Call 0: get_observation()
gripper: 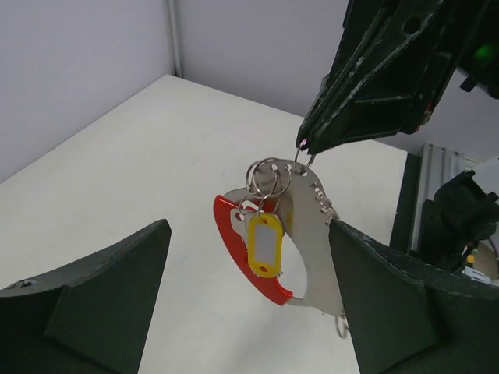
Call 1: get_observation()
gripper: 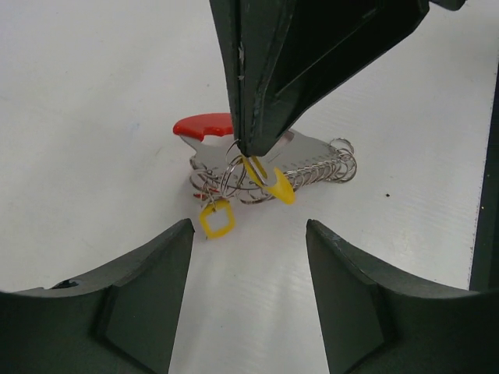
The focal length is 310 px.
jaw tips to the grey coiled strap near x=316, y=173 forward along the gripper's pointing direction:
8.5 centimetres
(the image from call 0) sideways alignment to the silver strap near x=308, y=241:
3.7 centimetres right
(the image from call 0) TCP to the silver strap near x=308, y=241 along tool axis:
1.4 centimetres
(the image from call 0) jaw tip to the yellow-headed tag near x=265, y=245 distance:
5.2 centimetres
